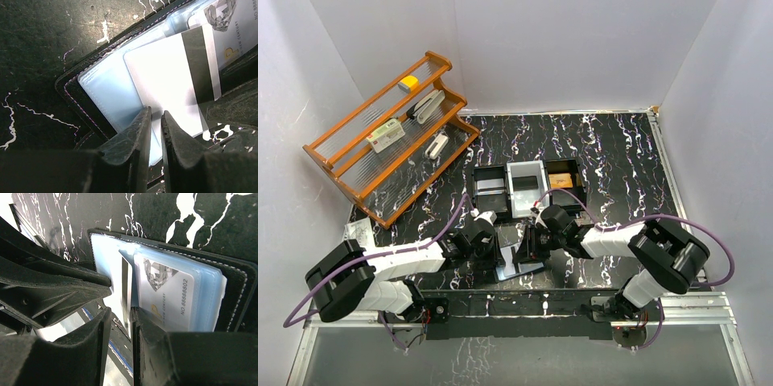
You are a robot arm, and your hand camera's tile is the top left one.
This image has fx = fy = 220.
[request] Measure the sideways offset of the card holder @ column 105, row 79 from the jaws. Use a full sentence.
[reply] The left/right displacement of the card holder @ column 105, row 79 relative to the tool tip is 0.028m to the left.
